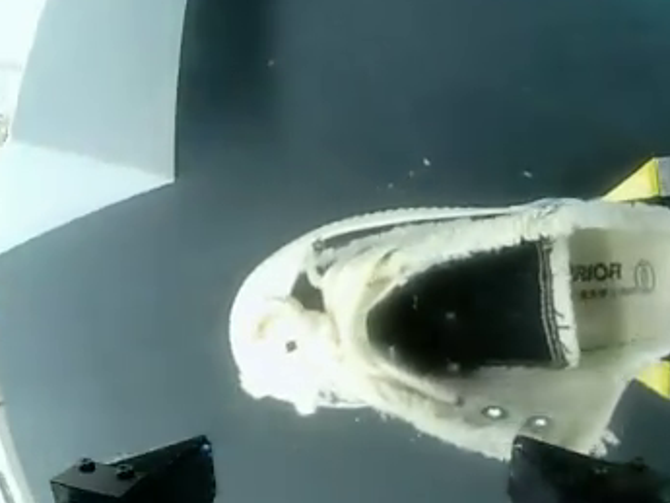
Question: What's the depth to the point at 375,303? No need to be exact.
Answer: I'd say 15 cm.

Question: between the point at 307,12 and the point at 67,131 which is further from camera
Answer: The point at 307,12 lies farther out.

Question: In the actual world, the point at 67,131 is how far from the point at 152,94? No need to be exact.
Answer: They're about 9 cm apart.

